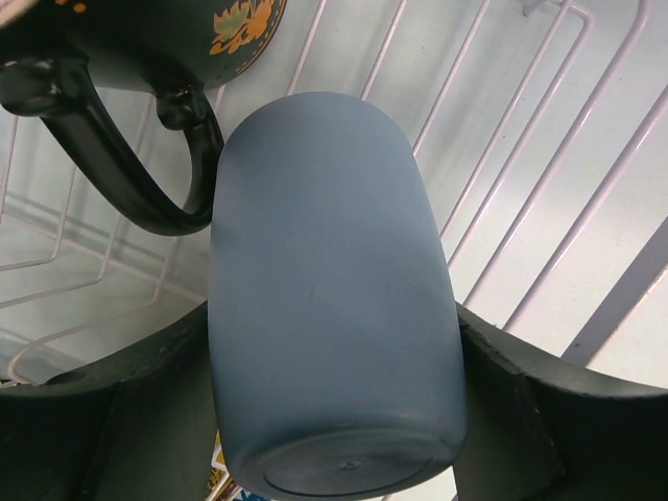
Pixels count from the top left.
- What is the depth value of the small light-blue cup at [325, 261], in inches?
- 3.5 inches
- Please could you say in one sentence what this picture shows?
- The picture shows a black gripper around an upside-down blue-grey cup next to a decorated black mug in a pale wire dish rack.
- How far away does the black mug at [157, 31] sit from the point where this was shot, in inches?
- 3.6 inches
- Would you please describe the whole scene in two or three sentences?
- A plain blue-grey cup is upside down between the two black fingers of a gripper, with its base facing the camera. Beside it, at the upper left, is a black mug with a curved handle and an orange and green leaf decoration. Behind them are the pale wires of a dish rack and a whitish surface.
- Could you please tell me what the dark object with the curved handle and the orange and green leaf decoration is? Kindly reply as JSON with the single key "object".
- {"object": "mug"}
